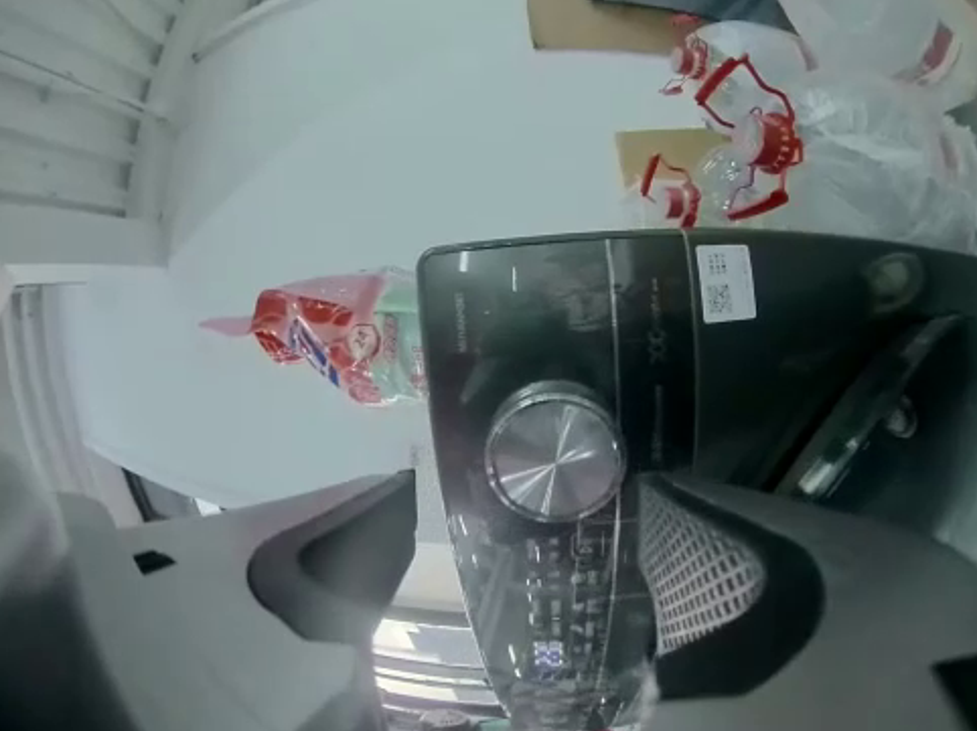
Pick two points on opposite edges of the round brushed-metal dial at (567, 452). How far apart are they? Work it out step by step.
True span ~ 6.2 cm
Opposite edges: (485, 452), (623, 452)
Span in pixels = 623 - 485 = 138 px
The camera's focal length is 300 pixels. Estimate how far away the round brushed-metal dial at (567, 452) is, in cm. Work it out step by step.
Depth = focal length * true span / span in pixels = 300 * 6.2 / 138 = 13.5 cm
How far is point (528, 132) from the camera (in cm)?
86.5
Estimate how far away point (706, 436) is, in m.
0.139
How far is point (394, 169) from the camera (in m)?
0.881
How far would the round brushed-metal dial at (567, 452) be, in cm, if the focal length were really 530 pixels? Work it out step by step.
Depth = focal length * true span / span in pixels = 530 * 6.2 / 138 = 23.8 cm
